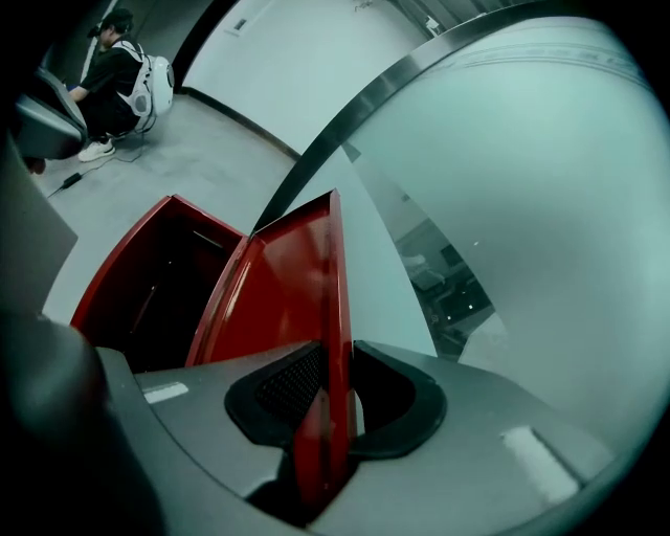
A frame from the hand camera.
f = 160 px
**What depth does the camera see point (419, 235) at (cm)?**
about 13.8 cm

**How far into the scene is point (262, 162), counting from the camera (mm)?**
about 1618 mm

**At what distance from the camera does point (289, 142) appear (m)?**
about 2.175 m

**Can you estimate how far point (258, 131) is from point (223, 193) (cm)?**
about 201.9 cm

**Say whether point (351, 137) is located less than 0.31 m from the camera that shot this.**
no

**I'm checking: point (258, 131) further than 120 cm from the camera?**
yes

